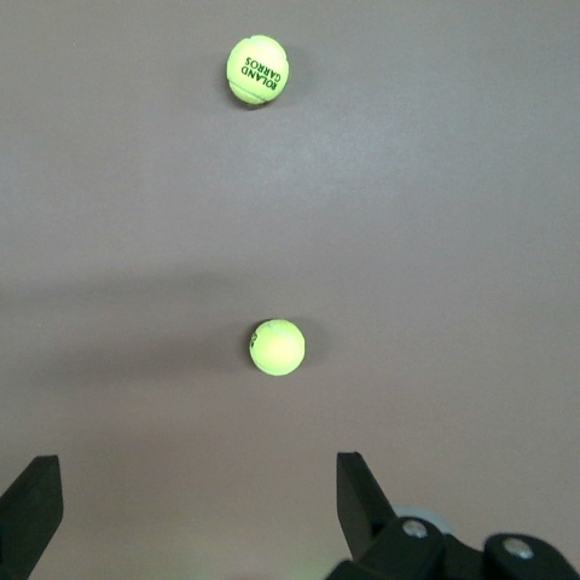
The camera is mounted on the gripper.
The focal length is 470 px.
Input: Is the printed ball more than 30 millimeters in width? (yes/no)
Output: yes
